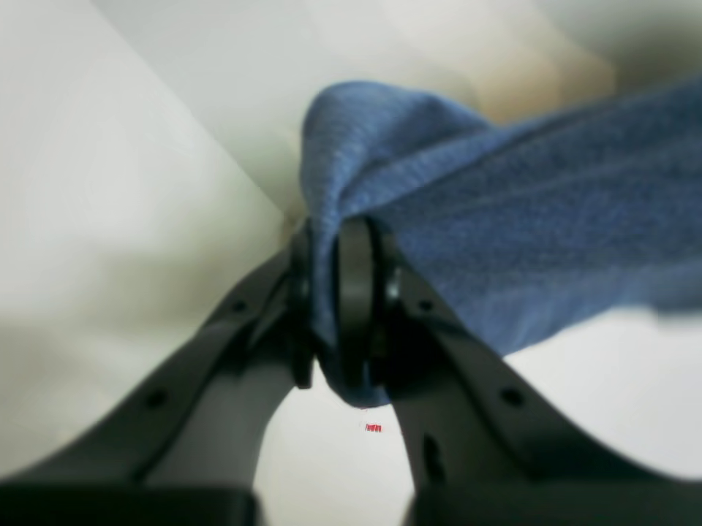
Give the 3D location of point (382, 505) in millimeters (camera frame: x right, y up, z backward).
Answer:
(33, -259, -420)

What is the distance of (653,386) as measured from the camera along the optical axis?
384 millimetres

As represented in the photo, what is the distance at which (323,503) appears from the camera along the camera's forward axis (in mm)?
439

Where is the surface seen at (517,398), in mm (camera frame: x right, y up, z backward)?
(26, -22, -64)

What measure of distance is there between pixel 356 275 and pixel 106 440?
0.185 ft

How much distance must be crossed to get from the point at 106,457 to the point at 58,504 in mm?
11

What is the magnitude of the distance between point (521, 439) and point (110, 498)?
0.050 m

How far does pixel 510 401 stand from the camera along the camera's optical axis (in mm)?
64

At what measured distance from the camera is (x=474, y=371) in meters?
0.067

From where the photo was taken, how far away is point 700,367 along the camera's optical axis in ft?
1.228

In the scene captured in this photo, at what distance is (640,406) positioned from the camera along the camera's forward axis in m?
0.383

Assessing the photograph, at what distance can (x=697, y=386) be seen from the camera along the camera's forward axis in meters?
0.372

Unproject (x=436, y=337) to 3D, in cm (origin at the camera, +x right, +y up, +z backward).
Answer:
(1.6, -1.4, -7.5)

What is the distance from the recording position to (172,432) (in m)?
0.054

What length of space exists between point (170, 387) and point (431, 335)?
0.154 ft

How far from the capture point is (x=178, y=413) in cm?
5.7
